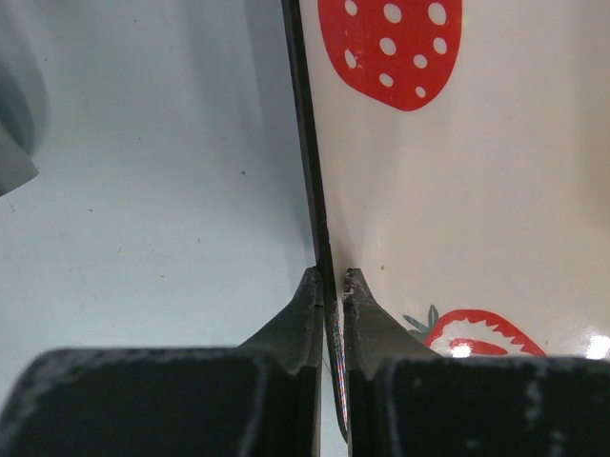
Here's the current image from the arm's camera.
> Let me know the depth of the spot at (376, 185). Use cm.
It's roughly 14.4 cm from the lens.
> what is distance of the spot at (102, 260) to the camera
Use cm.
Estimated at 16.6 cm.
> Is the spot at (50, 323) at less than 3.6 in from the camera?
nope
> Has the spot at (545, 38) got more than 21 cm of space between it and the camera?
nope
